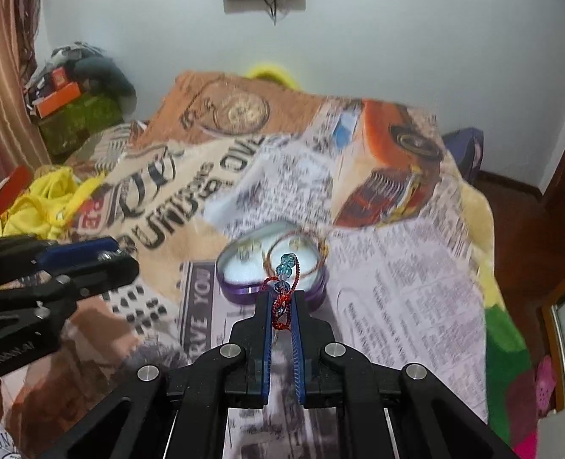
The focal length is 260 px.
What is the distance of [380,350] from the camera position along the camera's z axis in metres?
0.192

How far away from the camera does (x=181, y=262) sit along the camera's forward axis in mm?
268

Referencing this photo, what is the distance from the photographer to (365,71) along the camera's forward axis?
3.710 feet

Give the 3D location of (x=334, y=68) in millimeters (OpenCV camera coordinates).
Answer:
(270, -831, 1150)

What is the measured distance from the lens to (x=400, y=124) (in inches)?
23.27

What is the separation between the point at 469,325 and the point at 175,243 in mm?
325

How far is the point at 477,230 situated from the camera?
385 mm

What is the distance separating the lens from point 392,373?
68 millimetres

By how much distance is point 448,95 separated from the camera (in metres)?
1.093

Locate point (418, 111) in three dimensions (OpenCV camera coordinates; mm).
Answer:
(391, -339, 625)

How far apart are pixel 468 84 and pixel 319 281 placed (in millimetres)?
1525

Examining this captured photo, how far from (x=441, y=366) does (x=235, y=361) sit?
197 millimetres

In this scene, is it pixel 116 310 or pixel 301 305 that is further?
pixel 116 310

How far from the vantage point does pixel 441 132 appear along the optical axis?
126.2 cm

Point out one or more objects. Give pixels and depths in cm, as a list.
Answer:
- tin [237, 294]: 23.0 cm

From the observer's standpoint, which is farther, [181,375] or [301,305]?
[301,305]

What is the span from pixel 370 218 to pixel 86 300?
33.6 centimetres

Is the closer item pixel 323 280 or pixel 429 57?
pixel 323 280
